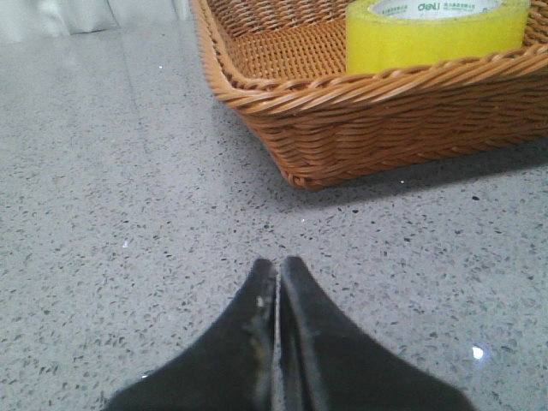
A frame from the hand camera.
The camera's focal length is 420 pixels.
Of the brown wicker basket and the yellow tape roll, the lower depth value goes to the yellow tape roll.
